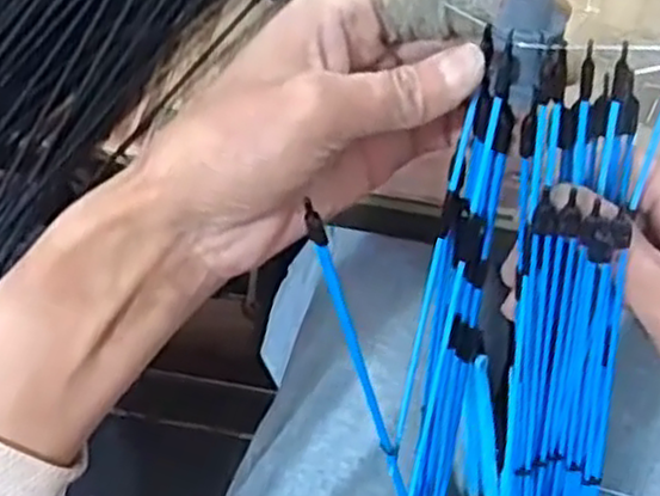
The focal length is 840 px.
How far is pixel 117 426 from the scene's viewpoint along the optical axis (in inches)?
45.75

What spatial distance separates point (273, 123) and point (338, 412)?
234mm

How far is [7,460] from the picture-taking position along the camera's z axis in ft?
1.037

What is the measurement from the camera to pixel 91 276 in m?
0.295

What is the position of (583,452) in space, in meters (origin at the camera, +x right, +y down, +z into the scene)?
(0.114, 0.092, 0.360)

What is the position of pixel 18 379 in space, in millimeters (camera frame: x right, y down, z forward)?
(-105, 46, 306)

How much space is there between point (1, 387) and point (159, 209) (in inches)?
3.45

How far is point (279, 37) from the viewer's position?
285mm

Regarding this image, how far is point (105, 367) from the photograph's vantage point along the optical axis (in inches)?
12.31

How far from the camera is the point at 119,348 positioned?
1.019ft

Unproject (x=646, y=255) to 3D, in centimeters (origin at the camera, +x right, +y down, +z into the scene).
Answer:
(11.1, 0.2, 28.1)

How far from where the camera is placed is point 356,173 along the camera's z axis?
31.0cm

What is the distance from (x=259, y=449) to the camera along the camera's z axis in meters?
0.480

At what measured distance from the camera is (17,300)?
0.993ft
